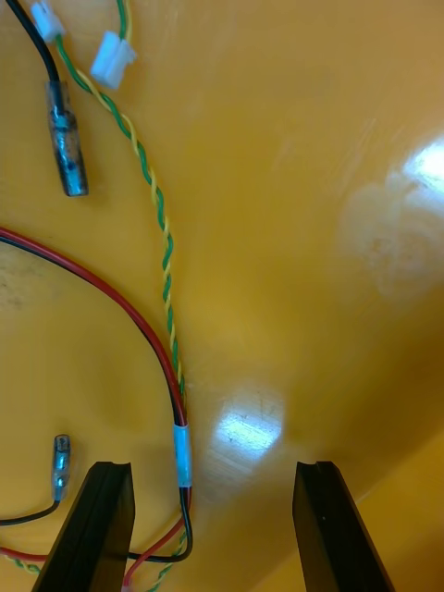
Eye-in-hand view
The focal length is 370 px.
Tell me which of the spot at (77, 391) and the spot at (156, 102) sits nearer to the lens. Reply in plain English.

The closer one is the spot at (156, 102).

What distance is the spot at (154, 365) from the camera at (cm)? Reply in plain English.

Looks like 10.2 centimetres.

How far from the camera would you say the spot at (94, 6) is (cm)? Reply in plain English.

Roughly 6.9 centimetres from the viewpoint.

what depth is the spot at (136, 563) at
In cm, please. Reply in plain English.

Its depth is about 13.7 centimetres.

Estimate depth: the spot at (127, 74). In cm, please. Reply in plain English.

It's 7.3 centimetres away.

